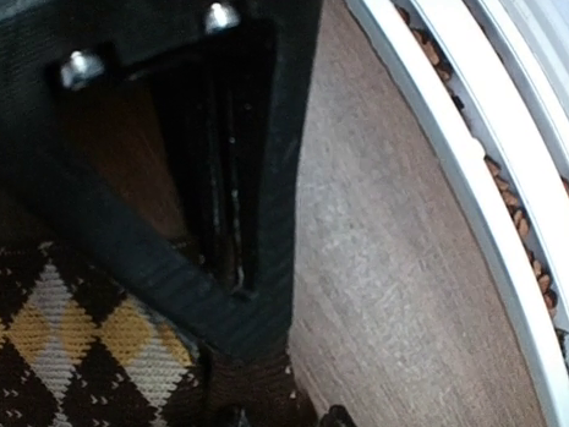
How far is the aluminium rail seen at x=492, y=213 from where the picture was taken, in cm? Just the number.
Answer:
12
How far is the surface at x=299, y=193 from where the picture was taken, in cm? Just the number.
Answer:
11
How far is the surface at x=133, y=375 from where the picture was taken, in cm? Just the number.
Answer:
9
How far is the surface at x=113, y=387 from where the picture was taken, in cm? Just the number.
Answer:
9
How far is the surface at x=180, y=3 from where the picture was taken, in cm? Just the number.
Answer:
5
How far is the surface at x=334, y=304 from where the picture was taken, in cm? Just the number.
Answer:
11
